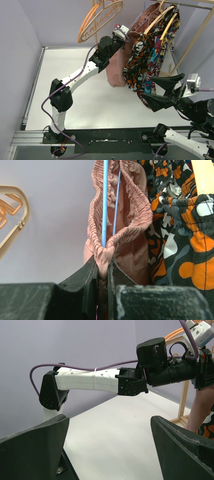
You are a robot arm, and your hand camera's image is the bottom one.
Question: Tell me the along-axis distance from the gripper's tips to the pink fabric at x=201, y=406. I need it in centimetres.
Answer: 15

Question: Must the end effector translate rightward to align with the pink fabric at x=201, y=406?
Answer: Yes

